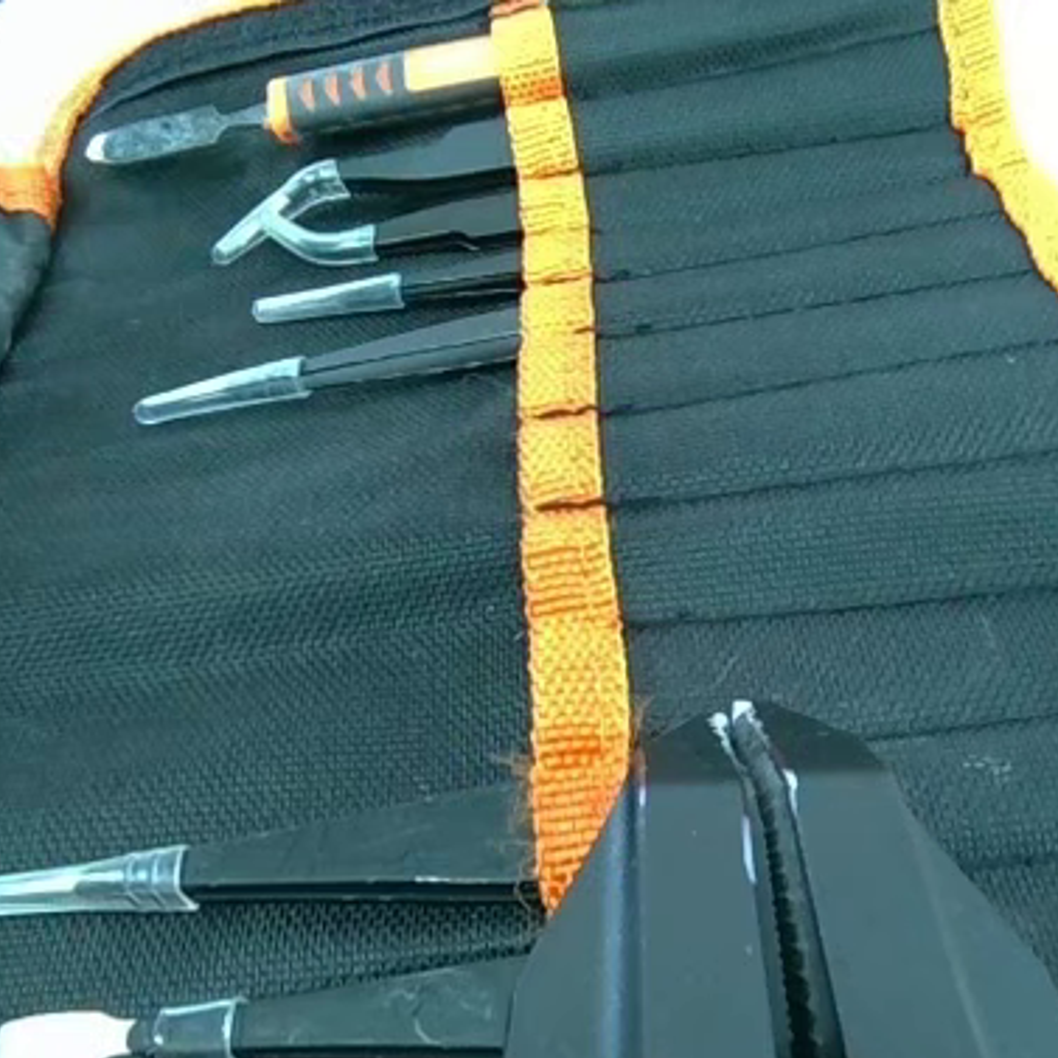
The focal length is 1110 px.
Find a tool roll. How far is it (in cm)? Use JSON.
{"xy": [837, 442], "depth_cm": 13.0}
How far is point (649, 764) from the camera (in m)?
0.082
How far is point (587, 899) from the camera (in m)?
0.070
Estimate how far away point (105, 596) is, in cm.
13.5
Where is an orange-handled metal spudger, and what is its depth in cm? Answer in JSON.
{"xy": [450, 77], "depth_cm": 18.4}
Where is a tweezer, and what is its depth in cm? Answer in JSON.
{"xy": [470, 343], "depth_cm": 15.4}
